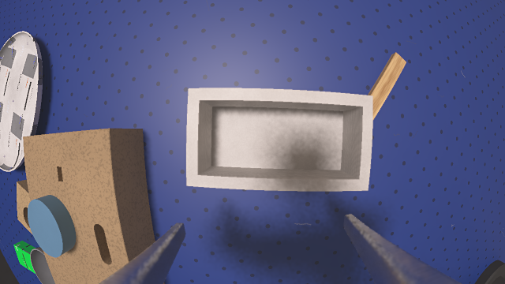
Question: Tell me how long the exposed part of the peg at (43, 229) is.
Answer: 17 millimeters.

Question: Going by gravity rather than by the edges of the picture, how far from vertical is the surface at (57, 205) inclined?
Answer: 0 degrees.

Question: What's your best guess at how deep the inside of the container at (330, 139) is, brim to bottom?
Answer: 37 millimeters.

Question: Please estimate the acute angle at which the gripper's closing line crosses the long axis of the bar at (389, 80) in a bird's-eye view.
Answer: 51 degrees.

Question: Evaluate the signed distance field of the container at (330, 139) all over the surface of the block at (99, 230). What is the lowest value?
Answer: 54 millimeters.

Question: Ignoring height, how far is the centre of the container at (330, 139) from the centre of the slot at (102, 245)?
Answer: 155 millimeters.

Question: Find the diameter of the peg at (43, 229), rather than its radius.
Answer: 52 millimeters.

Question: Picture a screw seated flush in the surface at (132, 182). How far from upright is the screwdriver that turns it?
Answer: 90 degrees.

